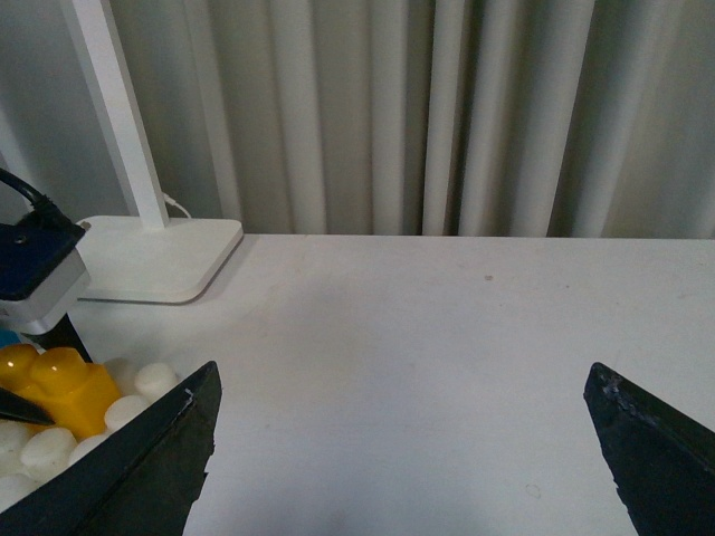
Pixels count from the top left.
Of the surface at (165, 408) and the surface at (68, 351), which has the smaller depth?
The surface at (165, 408)
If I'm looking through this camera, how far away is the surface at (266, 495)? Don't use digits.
Twenty-five centimetres
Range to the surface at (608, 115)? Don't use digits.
Forty-seven centimetres
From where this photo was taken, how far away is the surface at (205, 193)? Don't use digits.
Fifty-nine centimetres
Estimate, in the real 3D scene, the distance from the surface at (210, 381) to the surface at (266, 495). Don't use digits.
Nineteen centimetres
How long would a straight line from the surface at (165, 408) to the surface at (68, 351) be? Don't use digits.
Twenty-one centimetres
